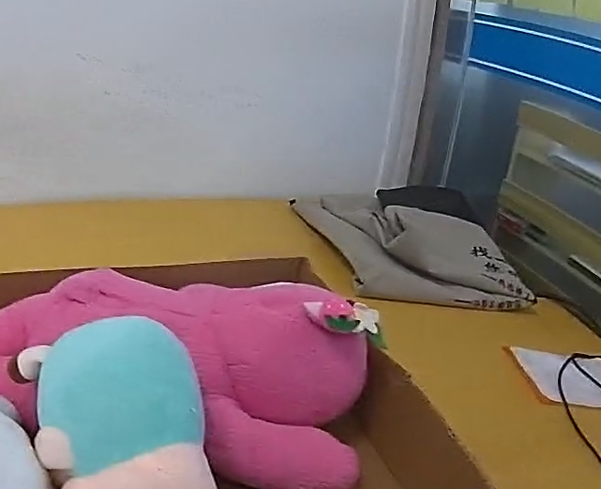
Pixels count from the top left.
Locate a teal-and-pink plush with one point.
[136, 435]
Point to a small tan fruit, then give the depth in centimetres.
The camera can't see the small tan fruit from here.
Point to a pink plush.
[239, 360]
